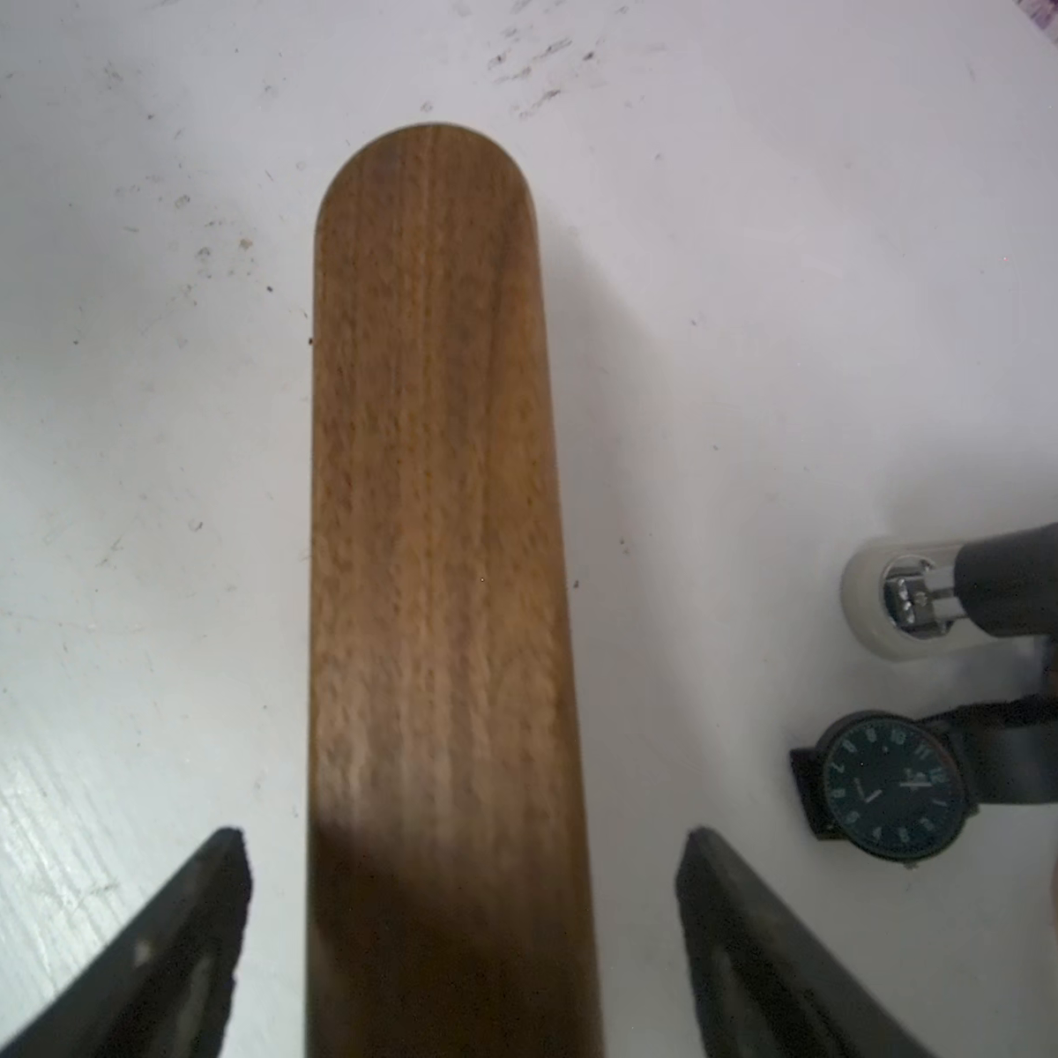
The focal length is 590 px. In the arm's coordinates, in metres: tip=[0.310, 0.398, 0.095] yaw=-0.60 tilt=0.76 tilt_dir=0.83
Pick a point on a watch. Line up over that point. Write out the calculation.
Watch: at (897, 777)
Spot straight below the gripper: (454, 859)
Error right in the image ≈ 0.145 m
Error up in the image ≈ 0.006 m
Image right, in the arm's axes = (cos(yaw), sin(yaw)) = (cos(-0.60), sin(-0.60)) = (0.825, -0.565)
Image up, in the arm's axes = (-sin(yaw), cos(yaw)) = (0.565, 0.825)
Move = error right × image right + error up × image up = 0.145 × (0.825, -0.565) + 0.006 × (0.565, 0.825) = (0.123, -0.077) m
Target = tip + move = (0.310, 0.398) + (0.123, -0.077) = (0.433, 0.321) m
Distance to move = √(0.123² + (-0.077)²) = 0.145 m
Lined up before the move (within 0.02 m)? 0.145 ≥ 0.02, so no
